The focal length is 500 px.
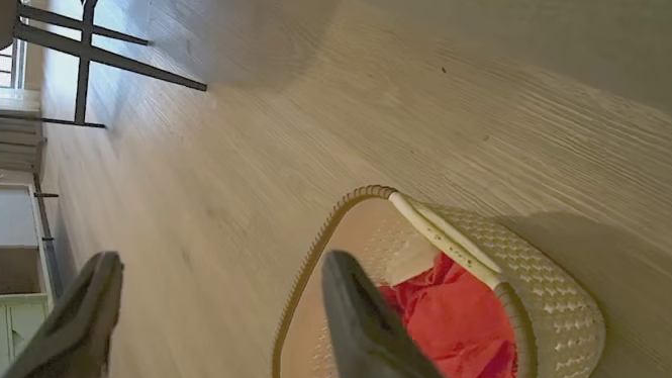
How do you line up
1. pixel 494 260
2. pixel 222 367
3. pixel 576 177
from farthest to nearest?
pixel 222 367
pixel 576 177
pixel 494 260

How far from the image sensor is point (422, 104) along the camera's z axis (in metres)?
0.619

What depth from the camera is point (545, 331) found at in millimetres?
368

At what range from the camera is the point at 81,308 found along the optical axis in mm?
90

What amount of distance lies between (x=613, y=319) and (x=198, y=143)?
88.3 cm

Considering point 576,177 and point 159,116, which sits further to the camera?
point 159,116

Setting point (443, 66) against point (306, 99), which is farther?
point (306, 99)

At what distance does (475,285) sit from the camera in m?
0.469

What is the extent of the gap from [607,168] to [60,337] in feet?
1.536

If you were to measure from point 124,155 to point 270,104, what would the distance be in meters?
0.968

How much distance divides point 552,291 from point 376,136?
31.8 centimetres

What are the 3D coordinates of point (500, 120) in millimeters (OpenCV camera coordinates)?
(158, -68, 543)

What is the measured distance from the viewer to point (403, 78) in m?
0.642

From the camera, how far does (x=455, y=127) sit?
0.585 meters

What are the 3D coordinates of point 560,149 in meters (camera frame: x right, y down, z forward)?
(0.193, -0.036, 0.497)

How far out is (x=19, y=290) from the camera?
216.3 cm

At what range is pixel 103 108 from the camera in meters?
1.902

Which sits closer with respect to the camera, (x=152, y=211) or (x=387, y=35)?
(x=387, y=35)

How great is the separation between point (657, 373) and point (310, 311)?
0.970ft

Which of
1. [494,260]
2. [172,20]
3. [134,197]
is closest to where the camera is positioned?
[494,260]

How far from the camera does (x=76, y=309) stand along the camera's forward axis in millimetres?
89

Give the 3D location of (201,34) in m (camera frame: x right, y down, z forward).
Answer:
(-0.315, -0.369, 1.143)

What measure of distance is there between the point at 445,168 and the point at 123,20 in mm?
1520
